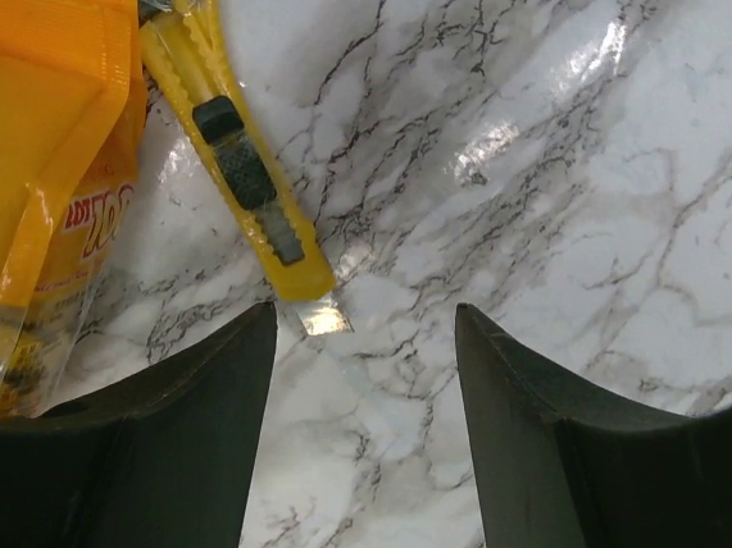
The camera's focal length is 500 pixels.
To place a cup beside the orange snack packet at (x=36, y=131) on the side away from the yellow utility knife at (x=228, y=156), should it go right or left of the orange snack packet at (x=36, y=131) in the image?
left
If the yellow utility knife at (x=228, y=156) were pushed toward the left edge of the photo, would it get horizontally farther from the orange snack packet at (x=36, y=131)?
no
